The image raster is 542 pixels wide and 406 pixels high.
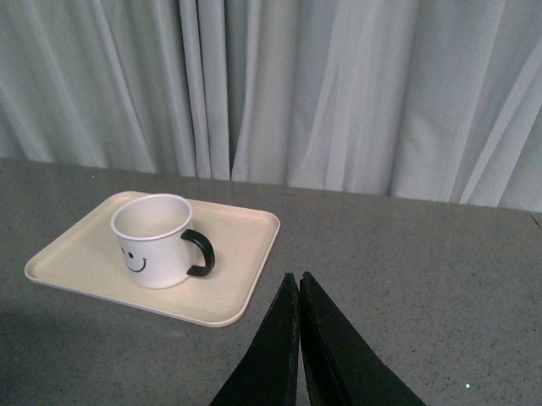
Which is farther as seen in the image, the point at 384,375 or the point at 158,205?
the point at 158,205

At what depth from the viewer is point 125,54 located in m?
0.572

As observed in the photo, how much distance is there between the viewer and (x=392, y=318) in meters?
0.381

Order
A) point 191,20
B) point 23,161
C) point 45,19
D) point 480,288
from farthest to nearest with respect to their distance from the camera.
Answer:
1. point 23,161
2. point 45,19
3. point 191,20
4. point 480,288

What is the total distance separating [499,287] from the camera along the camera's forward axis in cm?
42.1

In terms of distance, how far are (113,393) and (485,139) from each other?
1.872ft

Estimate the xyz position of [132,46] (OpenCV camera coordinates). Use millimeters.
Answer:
(-236, -273, 570)

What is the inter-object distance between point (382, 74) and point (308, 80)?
0.111 metres

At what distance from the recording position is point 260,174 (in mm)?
654

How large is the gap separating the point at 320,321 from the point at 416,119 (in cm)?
50.8

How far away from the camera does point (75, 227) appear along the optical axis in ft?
1.704

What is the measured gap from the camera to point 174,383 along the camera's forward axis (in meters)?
0.317

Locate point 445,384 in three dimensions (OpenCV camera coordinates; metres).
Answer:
(0.164, 0.167, 0.314)

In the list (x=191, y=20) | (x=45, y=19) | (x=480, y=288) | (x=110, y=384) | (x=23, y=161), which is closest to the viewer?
(x=110, y=384)

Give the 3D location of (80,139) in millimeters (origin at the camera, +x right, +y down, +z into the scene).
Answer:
(-391, -138, 688)

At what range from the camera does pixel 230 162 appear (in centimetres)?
65.9

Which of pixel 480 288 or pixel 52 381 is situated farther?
pixel 480 288

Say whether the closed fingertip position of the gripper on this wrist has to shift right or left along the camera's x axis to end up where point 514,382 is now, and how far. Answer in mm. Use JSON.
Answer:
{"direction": "right", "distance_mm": 221}

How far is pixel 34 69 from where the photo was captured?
64.2 cm

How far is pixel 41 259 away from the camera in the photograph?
0.463m

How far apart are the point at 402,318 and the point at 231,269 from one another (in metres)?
0.218

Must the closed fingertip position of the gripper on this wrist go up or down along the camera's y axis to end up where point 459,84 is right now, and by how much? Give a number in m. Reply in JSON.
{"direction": "up", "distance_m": 0.190}

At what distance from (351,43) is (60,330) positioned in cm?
50.9

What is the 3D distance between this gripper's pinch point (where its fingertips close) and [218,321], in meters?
0.305

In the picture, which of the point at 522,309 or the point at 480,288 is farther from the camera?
the point at 480,288

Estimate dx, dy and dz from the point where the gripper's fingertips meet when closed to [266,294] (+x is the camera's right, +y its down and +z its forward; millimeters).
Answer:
(-14, 85, 313)

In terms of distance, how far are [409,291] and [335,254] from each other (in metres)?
0.108
